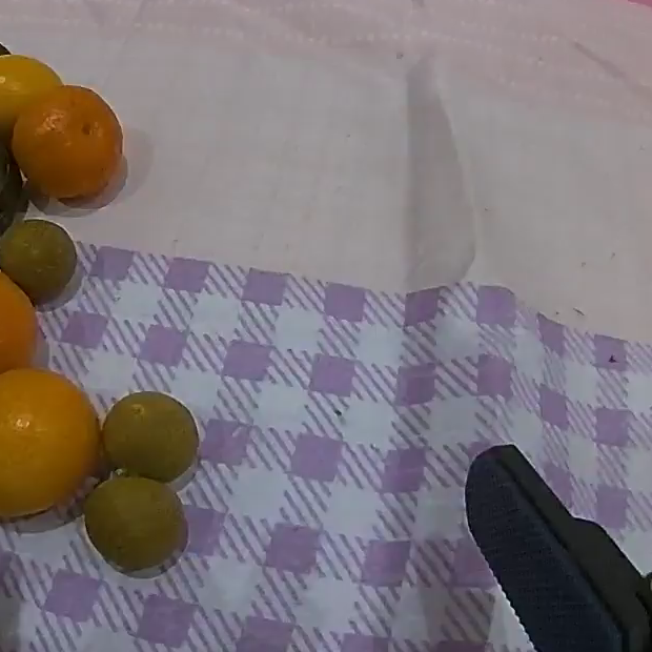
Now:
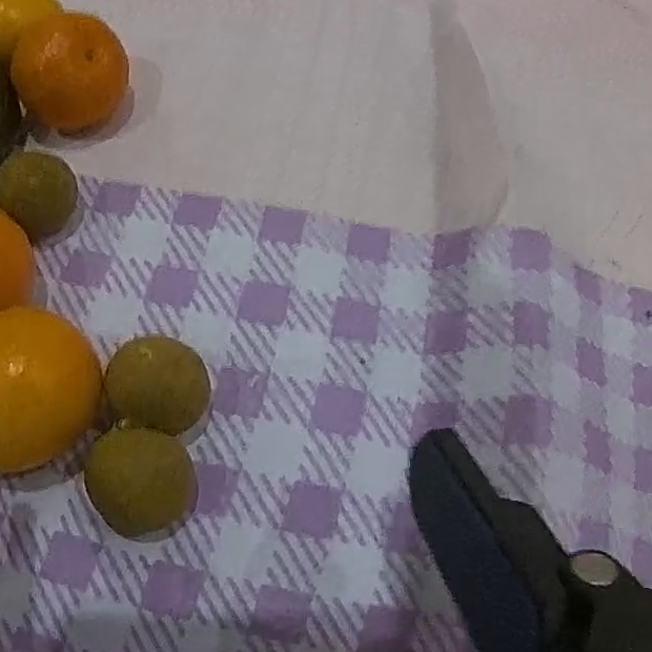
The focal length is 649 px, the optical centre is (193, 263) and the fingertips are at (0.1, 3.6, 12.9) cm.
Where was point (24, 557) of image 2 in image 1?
[31, 593]
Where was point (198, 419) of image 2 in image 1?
[187, 467]
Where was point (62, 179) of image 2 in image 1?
[62, 245]
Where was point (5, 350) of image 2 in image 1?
[12, 406]
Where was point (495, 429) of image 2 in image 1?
[459, 473]
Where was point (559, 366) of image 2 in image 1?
[521, 413]
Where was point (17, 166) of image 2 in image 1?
[19, 234]
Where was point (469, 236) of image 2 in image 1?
[438, 293]
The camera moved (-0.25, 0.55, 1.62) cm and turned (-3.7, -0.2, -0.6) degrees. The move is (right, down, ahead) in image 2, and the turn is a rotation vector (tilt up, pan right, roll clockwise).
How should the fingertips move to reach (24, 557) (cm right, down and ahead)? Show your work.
Same point in image 1: (31, 593)
Lens distortion: too large to triangulate
Depth by eye ≈ 13.9 cm
Right of the camera ≈ -4.0 cm
Down from the camera ≈ 7.0 cm
Offset = (right, down, depth) - fingertips = (-4.0, 7.0, 13.9) - (0.1, 3.6, 12.9) = (-4.1, 3.4, 1.0) cm
Between the fingers? no
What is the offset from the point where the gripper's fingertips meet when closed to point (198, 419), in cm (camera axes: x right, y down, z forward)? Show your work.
Same point in image 1: (187, 467)
Lens distortion: small
With the camera's turn undone = (187, 467) rotated by (3.7, 0.2, 0.6) degrees = (187, 422)
Parallax in x = 187 - 198 = -11 px
Pixels from centre = 187 - 193 = -6 px
Depth = (focal length × move right - pixels from centre × move ahead) / parallax = (649 × (-0.25) - (-6) × 1.62) / (-11) = (-162.25 - (-9.72)) / (-11) = -152.53 / (-11) = 13.9 cm
Right of the camera = (x - centre x) × depth / focal length = (198 - 193) × 13.9 / 649 = 0.1 cm
Down from the camera = (y - centre y) × depth / focal length = (419 - 263) × 13.9 / 649 = 3.3 cm
Offset = (right, down, depth) - fingertips = (0.1, 3.3, 13.9) - (0.1, 3.6, 12.9) = (0.0, -0.3, 1.0) cm
Between the fingers? maybe
